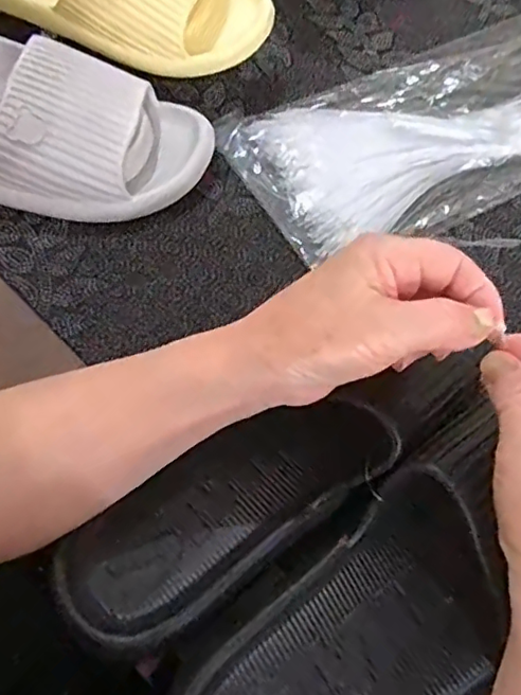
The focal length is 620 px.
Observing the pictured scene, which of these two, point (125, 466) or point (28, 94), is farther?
point (28, 94)

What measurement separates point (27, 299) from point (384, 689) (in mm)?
294

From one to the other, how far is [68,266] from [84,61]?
0.141 metres

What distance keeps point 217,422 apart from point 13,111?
0.241m

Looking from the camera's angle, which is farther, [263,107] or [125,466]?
[263,107]

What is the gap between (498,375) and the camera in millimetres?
275

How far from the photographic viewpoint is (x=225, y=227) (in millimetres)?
424

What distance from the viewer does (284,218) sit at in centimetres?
42.2

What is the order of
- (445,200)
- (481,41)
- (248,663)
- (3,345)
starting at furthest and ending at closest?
(481,41) → (445,200) → (3,345) → (248,663)

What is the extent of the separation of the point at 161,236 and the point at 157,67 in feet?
0.409

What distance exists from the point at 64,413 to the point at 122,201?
0.557ft

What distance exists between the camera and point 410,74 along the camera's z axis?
0.494 metres

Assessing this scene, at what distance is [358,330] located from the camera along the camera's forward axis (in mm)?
258

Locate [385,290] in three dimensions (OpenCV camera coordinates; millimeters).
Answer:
(55, -25, 272)

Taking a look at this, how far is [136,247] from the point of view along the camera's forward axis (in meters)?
0.412

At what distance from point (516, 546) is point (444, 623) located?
0.264 ft

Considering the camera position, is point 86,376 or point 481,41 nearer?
point 86,376

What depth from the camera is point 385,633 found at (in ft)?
1.004

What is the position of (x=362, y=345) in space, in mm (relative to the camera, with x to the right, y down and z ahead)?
(43, -1, 260)

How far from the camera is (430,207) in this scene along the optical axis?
0.436 meters

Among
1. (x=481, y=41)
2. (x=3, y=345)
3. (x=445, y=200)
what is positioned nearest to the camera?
(x=3, y=345)

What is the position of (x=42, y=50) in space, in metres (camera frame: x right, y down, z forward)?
(-0.144, -0.197, 0.396)

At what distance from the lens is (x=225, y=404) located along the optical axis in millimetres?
283
